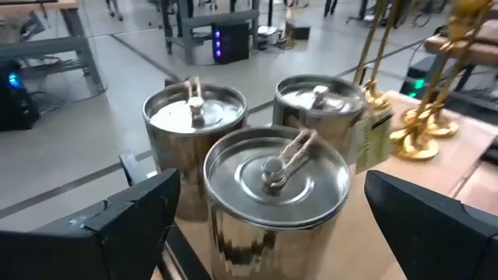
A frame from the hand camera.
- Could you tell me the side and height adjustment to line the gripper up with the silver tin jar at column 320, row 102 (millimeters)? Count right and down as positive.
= 47, -16
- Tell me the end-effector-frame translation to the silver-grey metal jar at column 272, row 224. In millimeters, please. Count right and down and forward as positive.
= 0, 16, -5
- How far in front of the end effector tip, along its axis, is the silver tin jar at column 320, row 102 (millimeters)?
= 108
